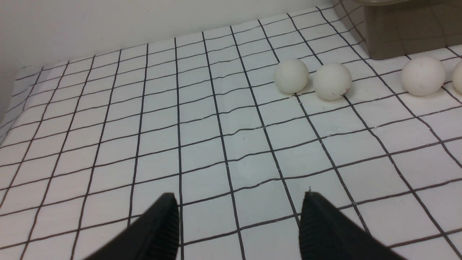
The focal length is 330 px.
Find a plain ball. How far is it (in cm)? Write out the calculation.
Position in the image: (291, 71)
Opposite edges: (273, 76), (308, 76)
Size in the image = 308 - 273 = 35 px
True size ≈ 4.0 cm
Depth = focal length * true size / size in the image = 330 * 4.0 / 35 = 37.7 cm
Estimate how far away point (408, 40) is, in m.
0.383
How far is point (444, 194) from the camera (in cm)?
25.9
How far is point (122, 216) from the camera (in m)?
0.301
